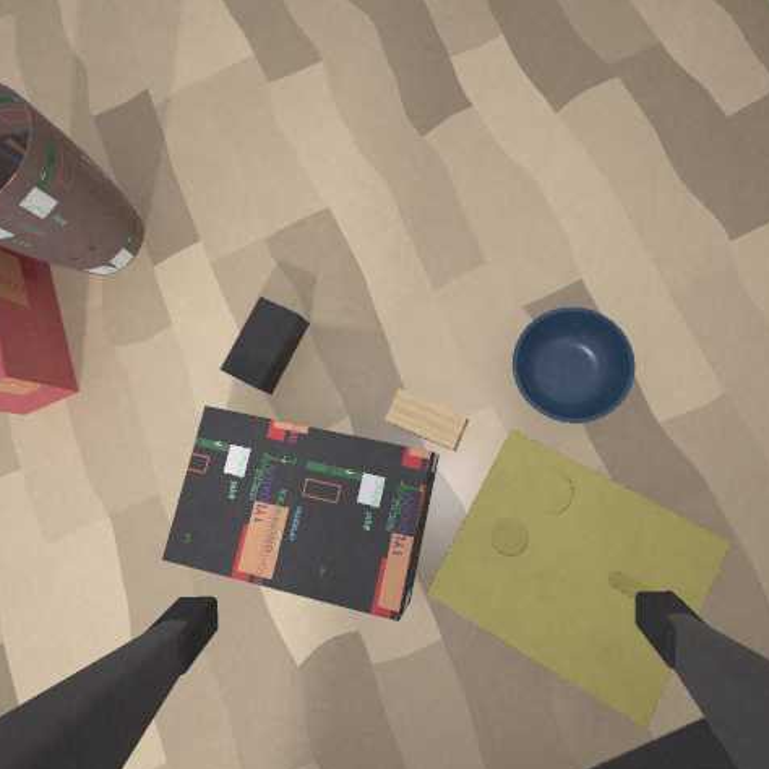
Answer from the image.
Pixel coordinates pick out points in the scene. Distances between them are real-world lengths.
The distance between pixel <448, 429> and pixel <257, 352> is 15.3 centimeters.
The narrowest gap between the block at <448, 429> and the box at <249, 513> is 0.7 centimeters.
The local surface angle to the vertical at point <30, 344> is 0 deg.
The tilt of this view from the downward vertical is 16 deg.
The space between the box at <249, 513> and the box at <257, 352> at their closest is 2.0 centimeters.
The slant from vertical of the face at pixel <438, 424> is 90 deg.
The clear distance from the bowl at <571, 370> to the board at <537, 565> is 1.9 centimeters.
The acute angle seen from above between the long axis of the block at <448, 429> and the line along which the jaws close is 24 deg.
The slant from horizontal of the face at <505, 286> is 0 deg.
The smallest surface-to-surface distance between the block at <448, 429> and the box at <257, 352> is 9.4 centimeters.
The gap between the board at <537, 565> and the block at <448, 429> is 2.7 centimeters.
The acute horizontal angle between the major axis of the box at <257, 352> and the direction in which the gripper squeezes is 63 deg.
